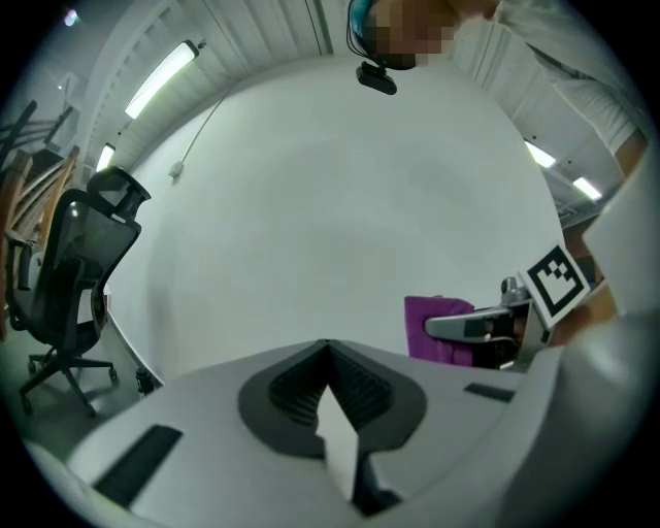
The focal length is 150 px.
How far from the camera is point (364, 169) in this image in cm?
42.6

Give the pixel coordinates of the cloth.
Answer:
(417,310)

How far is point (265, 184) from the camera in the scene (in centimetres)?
47.9

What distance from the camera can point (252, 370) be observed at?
0.06 meters

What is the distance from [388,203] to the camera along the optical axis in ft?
1.30

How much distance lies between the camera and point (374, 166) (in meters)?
0.42

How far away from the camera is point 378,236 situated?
387 mm

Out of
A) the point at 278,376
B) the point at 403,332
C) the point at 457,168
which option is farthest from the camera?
the point at 457,168

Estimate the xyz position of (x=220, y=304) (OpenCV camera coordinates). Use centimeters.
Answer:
(-35.6, 13.2, 43.3)

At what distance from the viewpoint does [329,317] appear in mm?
375

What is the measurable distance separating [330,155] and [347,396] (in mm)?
583

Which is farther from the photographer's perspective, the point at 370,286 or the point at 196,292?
the point at 196,292

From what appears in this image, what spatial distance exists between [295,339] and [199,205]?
66.8 cm

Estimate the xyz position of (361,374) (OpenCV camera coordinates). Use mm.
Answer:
(16, 57, 69)

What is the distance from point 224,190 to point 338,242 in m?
0.51

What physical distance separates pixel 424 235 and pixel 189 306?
0.82 m

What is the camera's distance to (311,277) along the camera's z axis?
0.40 m

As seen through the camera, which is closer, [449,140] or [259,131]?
[449,140]
